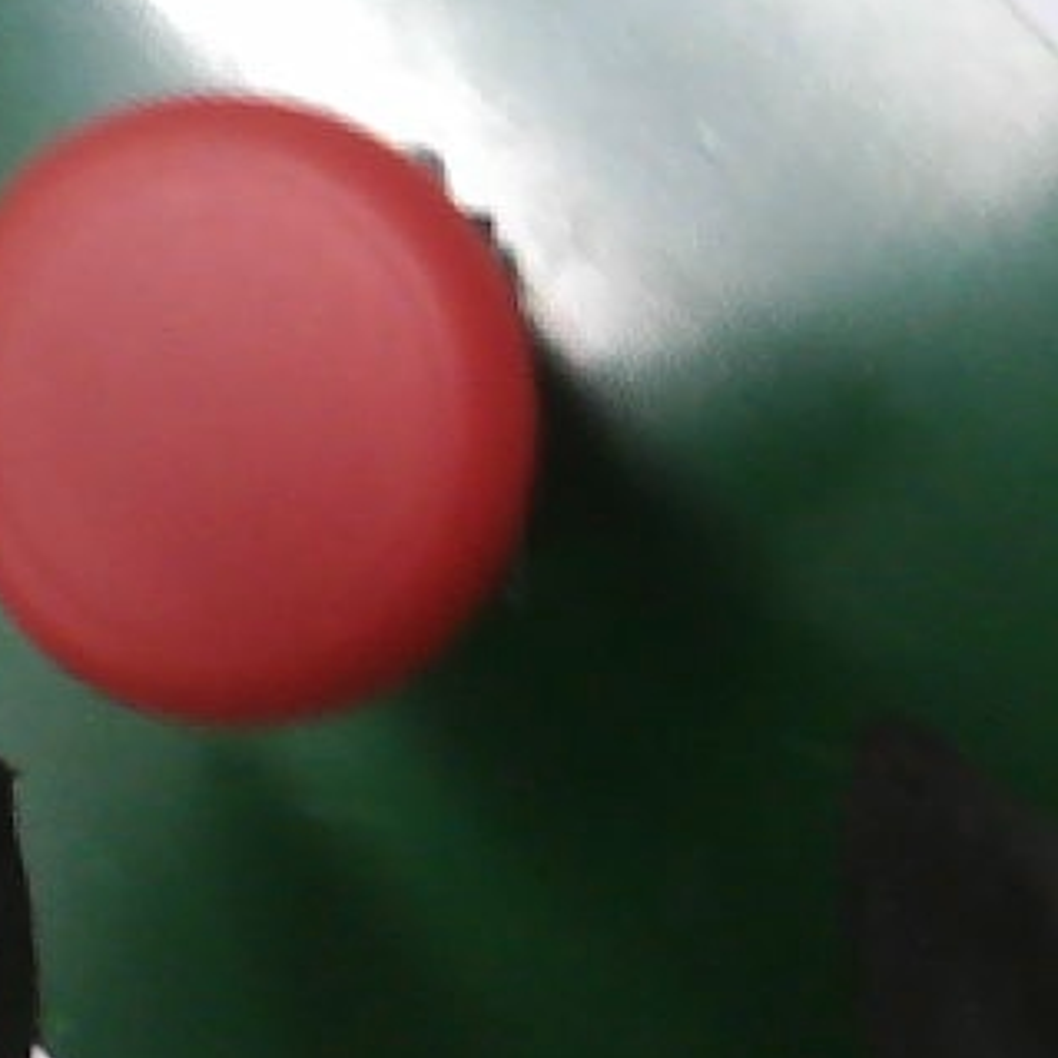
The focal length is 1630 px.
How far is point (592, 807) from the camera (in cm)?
17.2
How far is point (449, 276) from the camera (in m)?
0.105
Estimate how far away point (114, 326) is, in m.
0.106
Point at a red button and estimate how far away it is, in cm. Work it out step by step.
Location: (233, 396)
Opposite edges: (233, 101), (233, 721)
Size in pixels = 721 − 101 = 620 px
Real size ≈ 4.1 cm
Distance from the camera = focal length × real size ÷ size in pixels = 1630 × 4.1 ÷ 620 = 10.8 cm
